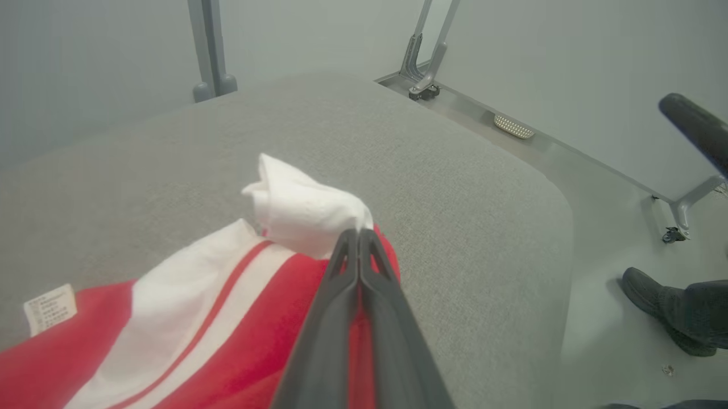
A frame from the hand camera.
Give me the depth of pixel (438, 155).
roughly 430 mm
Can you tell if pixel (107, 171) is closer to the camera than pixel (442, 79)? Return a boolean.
true
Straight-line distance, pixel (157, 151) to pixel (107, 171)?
roughly 47 mm
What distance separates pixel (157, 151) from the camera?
roughly 274 mm
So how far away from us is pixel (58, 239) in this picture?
roughly 188 mm
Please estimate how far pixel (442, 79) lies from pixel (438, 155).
roughly 989 mm
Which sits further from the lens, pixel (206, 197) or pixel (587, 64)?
pixel (587, 64)
